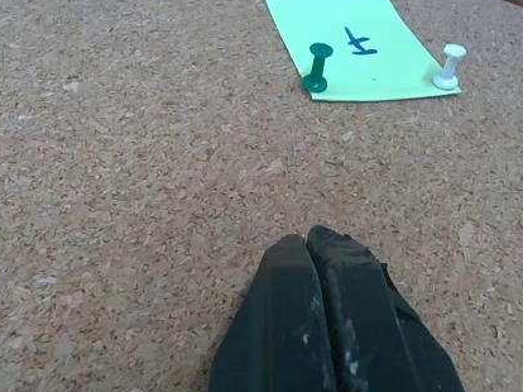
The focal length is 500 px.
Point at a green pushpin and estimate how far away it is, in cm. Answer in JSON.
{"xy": [316, 70], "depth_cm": 14.7}
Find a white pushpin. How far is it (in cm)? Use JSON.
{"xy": [449, 67], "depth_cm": 15.9}
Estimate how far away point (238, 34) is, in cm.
16.6
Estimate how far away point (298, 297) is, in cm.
7.4
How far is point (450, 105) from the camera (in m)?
0.155
